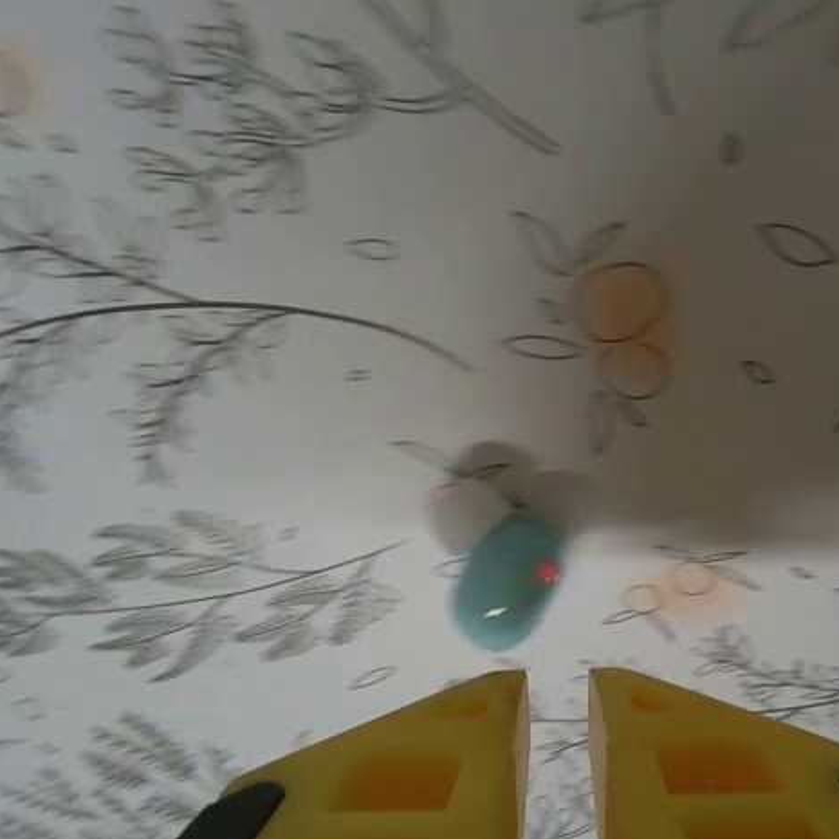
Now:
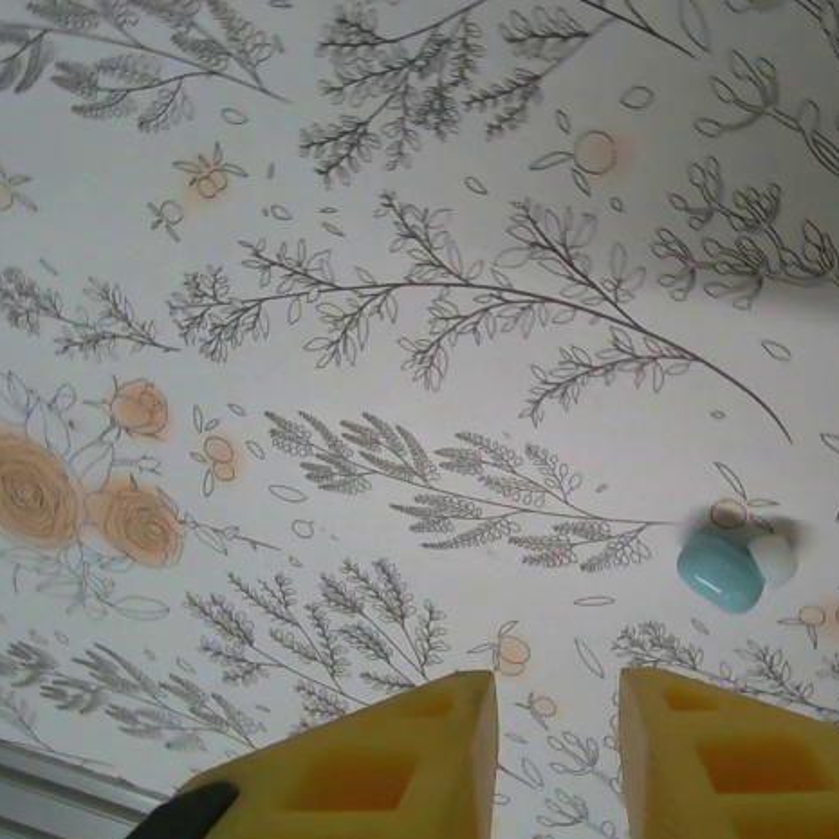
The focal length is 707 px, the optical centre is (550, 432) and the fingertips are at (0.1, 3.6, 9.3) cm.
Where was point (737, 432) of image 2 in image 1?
[395, 387]
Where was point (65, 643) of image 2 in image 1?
out of view
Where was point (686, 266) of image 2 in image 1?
[193, 186]
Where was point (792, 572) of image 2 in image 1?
[582, 550]
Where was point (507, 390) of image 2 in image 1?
[108, 455]
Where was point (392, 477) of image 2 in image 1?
[71, 613]
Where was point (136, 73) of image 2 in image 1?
out of view
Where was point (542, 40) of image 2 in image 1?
out of view
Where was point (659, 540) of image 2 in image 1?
[396, 572]
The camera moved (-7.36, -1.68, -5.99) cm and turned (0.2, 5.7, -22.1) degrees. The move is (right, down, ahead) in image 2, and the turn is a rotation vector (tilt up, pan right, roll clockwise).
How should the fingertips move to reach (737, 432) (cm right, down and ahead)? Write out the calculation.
Same point in image 1: (395, 387)
Lens distortion: small
With the camera's turn undone = (395, 387) rotated by (-0.2, -5.7, 22.1) degrees = (350, 318)
Disparity in x = 350 − 737 = -387 px
Pixels from centre = 350 − 550 = -200 px
Depth = (focal length × move right − pixels from centre × move ahead) ÷ disparity = (707 × (-7.36) − (-200) × (-5.99)) ÷ (-387) = (-5203.52 − 1198) ÷ (-387) = -6401.52 ÷ (-387) = 16.5 cm
Right of the camera = (x − centre x) × depth ÷ focal length = (737 − 550) × 16.5 ÷ 707 = 4.4 cm
Down from the camera = (y − centre y) × depth ÷ focal length = (432 − 432) × 16.5 ÷ 707 = 0.0 cm
From the fingertips = (right, down, depth) − fingertips = (4.4, 0.0, 16.5) − (0.1, 3.6, 9.3) = (4.3, -3.6, 7.2) cm
Would closing now pinch that exact spot? no
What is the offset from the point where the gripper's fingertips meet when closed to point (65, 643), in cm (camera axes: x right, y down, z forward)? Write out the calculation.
Same point in image 1: out of view, so can't triangulate
Depth by eye ≈ 23.8 cm
Right of the camera ≈ -16.6 cm
Down from the camera ≈ 7.2 cm
From the fingertips = (right, down, depth) − fingertips = (-16.6, 7.2, 23.8) − (0.1, 3.6, 9.3) = (-16.7, 3.6, 14.5) cm
Would closing now pinch that exact spot? no
